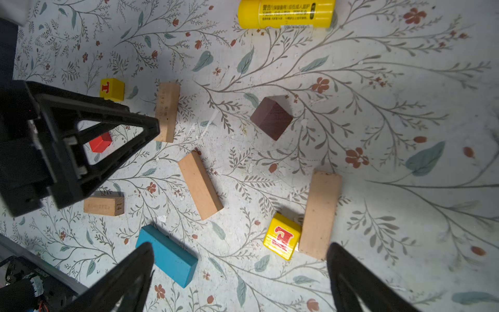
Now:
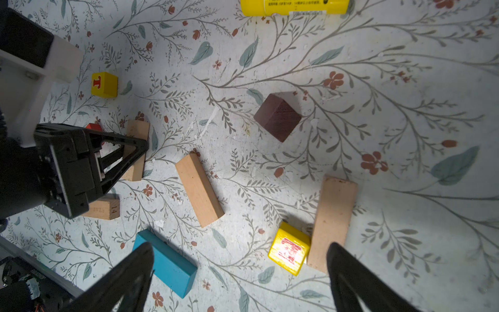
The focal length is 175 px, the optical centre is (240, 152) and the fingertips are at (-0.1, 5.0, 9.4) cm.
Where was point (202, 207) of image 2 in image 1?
[203, 202]
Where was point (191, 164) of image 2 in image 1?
[193, 161]
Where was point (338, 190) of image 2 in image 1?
[325, 182]
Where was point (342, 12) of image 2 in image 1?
[326, 26]
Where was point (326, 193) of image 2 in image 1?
[314, 185]
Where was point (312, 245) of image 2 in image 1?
[302, 232]
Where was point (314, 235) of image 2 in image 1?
[305, 223]
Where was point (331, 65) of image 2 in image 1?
[318, 72]
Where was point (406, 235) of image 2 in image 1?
[385, 221]
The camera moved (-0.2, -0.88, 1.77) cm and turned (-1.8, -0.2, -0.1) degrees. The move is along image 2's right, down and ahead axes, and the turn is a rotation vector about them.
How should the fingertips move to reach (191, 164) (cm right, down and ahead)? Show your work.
Match in image 1: (193, 161)
Lens distortion: small
With the camera's turn undone = (193, 161) rotated by (1.8, 0.2, 0.1) degrees = (194, 155)
Disparity in y = 155 − 164 = -9 px, too small to triangulate
Estimated depth ≈ 19.8 cm
Right of the camera = (x − centre x) × depth ÷ focal length = (191 − 240) × 19.8 ÷ 175 = -5.5 cm
Down from the camera = (y − centre y) × depth ÷ focal length = (164 − 152) × 19.8 ÷ 175 = 1.4 cm
From the fingertips = (right, down, depth) − fingertips = (-5.5, 1.4, 19.8) − (-0.1, 5.0, 9.4) = (-5.4, -3.6, 10.4) cm
Between the fingers? no
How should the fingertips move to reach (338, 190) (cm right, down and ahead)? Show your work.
Match in image 1: (325, 182)
Lens distortion: small
With the camera's turn undone = (325, 182) rotated by (1.8, 0.2, 0.1) degrees = (325, 177)
Disparity in x = 325 − 338 = -13 px
Pixels from centre = 325 − 240 = 85 px
Depth = (focal length × move right − pixels from centre × move ahead) ÷ disparity = (175 × (-0.2) − 85 × 1.77) ÷ (-13) = (-35 − 150.45) ÷ (-13) = -185.45 ÷ (-13) = 14.3 cm
Right of the camera ≈ 8.1 cm
Down from the camera ≈ 2.9 cm
From the fingertips = (right, down, depth) − fingertips = (8.1, 2.9, 14.3) − (-0.1, 5.0, 9.4) = (8.2, -2.1, 4.9) cm
Between the fingers? no
